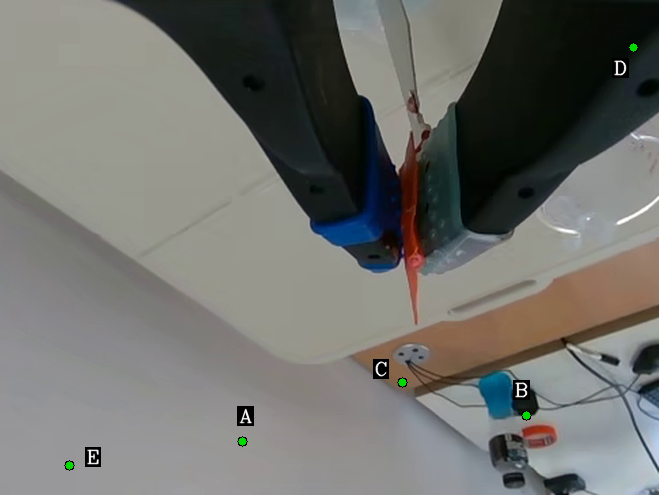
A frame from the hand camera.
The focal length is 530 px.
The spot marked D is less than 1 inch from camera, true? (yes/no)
no
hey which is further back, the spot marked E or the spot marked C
spot marked C
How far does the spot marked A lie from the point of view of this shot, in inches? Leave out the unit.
29.4
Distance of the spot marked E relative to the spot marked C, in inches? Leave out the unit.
28.5
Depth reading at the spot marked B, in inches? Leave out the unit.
43.5
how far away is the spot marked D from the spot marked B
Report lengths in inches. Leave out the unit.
46.5
